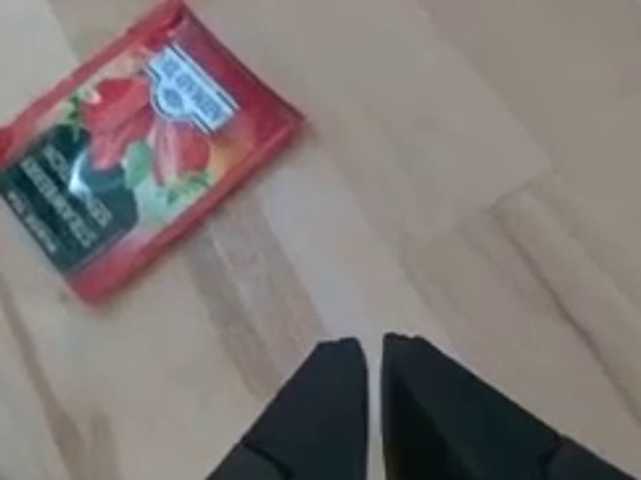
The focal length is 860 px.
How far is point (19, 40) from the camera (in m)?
0.267
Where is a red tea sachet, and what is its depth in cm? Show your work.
Location: (127, 151)
Endpoints: (28, 231), (233, 57)
Size in pixels = √((233 - 28)² + (231 - 57)²) = 269 px
Physical size ≈ 7.4 cm
Distance = focal length · physical size / size in pixels = 860 · 7.4 / 269 = 23.7 cm
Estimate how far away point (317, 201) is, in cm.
22.2
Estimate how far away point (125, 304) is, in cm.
21.8
